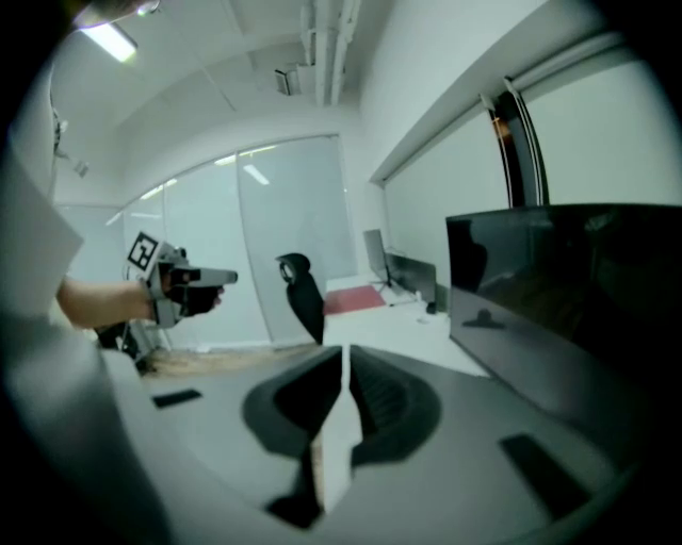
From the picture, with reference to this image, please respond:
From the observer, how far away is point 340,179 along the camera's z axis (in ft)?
5.32

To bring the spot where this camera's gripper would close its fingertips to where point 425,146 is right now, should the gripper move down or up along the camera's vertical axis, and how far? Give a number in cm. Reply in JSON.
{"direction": "up", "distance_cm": 84.1}

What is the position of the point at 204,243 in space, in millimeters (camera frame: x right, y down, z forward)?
(-1713, -300, 1548)

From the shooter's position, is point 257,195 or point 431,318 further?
point 257,195

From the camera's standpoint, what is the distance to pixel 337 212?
1.68 metres

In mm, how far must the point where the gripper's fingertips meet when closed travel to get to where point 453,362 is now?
550

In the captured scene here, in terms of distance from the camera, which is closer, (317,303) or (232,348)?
(317,303)

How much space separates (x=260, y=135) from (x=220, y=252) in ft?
4.76

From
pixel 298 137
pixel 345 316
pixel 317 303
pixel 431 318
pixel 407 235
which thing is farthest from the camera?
pixel 298 137

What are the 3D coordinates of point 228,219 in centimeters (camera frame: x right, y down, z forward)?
(-134.5, -55.1, 155.0)

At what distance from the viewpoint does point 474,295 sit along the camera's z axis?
0.30 meters

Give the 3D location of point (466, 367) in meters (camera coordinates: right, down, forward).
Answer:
(0.379, 0.317, 0.392)

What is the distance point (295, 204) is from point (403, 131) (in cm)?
123.1

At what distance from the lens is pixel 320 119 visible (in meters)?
1.46

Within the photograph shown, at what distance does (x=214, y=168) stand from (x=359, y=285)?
2.17 meters

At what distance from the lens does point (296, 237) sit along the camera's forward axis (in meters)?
1.67

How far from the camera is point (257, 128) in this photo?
1.39 metres

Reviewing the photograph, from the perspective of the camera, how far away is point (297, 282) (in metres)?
0.78

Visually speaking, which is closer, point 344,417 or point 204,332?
point 344,417

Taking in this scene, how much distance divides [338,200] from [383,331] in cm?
142.6

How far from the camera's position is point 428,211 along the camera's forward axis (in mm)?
979

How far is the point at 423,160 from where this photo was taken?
2.923 feet

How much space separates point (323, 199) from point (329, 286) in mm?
930

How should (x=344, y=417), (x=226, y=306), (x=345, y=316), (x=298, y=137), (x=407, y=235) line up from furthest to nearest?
(x=226, y=306) → (x=298, y=137) → (x=407, y=235) → (x=345, y=316) → (x=344, y=417)

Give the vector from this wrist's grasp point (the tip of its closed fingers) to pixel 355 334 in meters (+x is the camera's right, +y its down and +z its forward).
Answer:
(0.046, 0.251, 0.594)

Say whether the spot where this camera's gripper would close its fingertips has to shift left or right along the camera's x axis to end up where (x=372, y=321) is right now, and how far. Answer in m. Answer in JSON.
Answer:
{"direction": "right", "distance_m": 0.137}

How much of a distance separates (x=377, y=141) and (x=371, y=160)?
0.27 meters
